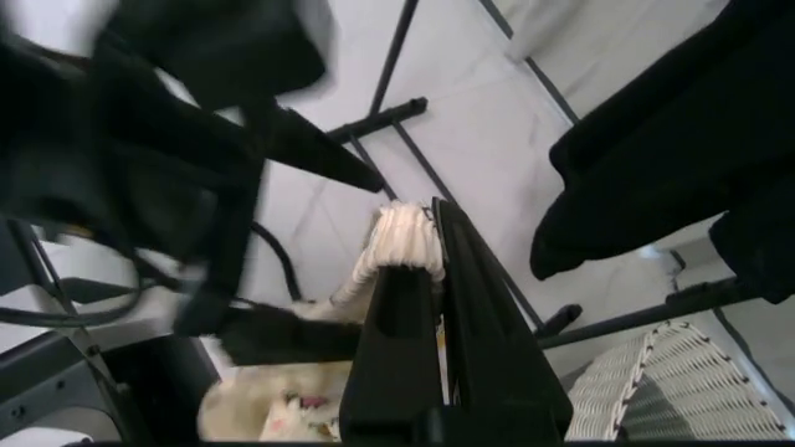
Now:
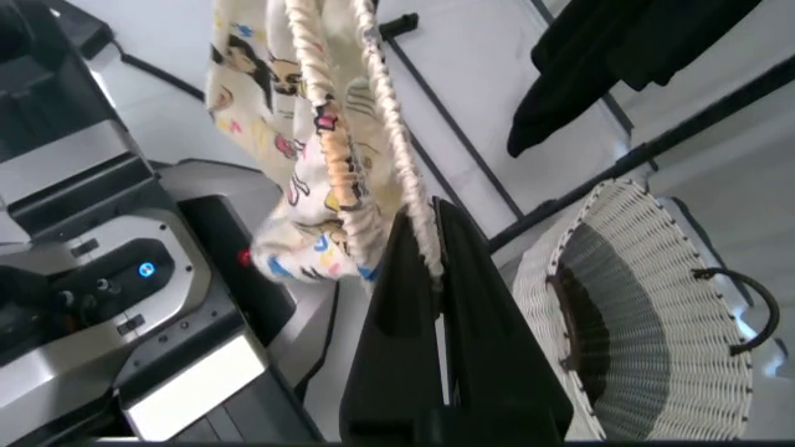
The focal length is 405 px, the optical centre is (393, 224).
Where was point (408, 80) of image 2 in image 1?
[411, 163]
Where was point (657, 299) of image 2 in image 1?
out of view
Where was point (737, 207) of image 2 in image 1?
[781, 318]
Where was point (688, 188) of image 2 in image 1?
hidden
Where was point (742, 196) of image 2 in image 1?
[787, 307]
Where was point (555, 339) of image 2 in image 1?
out of view
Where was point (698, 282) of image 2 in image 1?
out of view
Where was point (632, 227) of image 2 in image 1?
[687, 374]
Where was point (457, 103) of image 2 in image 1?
[468, 194]
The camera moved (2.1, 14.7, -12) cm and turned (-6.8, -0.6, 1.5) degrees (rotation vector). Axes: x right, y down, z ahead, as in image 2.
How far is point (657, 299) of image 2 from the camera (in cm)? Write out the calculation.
Match in image 1: out of view, so can't triangulate
Estimated depth ≈ 78.9 cm
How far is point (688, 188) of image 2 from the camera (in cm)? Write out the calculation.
Match in image 1: hidden, so can't triangulate
Estimated depth ≈ 122.4 cm
